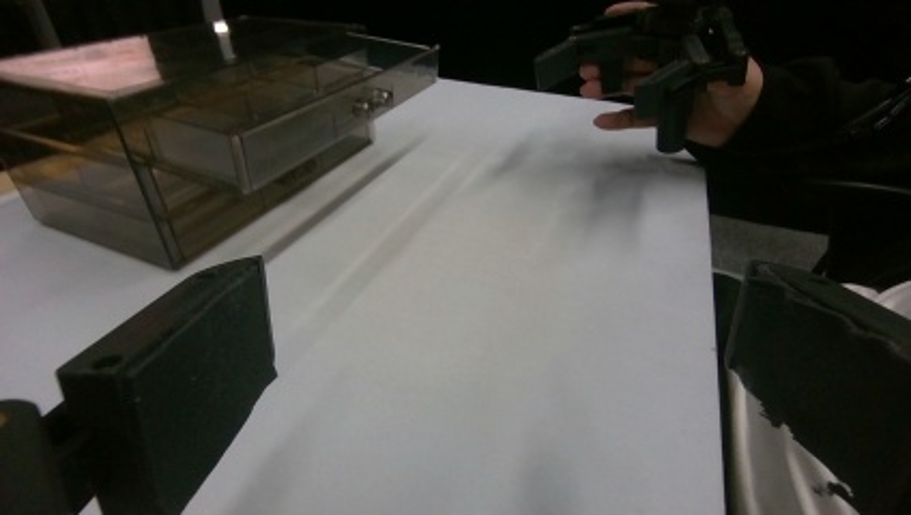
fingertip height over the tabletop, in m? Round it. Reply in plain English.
The tips are 0.11 metres up.
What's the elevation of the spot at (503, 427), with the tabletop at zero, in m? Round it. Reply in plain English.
Its height is 0.00 metres.
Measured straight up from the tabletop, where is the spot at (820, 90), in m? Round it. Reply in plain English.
It's 0.08 metres up.
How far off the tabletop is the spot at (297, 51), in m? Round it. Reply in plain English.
It's 0.10 metres up.
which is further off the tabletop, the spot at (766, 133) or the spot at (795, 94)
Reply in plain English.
It's the spot at (795, 94).
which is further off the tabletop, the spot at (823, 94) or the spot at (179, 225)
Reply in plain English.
The spot at (823, 94) is higher.
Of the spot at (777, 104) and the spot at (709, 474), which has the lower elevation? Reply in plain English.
The spot at (709, 474) is lower.
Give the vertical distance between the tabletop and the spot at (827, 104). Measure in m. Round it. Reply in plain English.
Its height is 0.07 metres.
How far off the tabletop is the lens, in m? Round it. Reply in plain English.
The camera is at 0.18 metres.
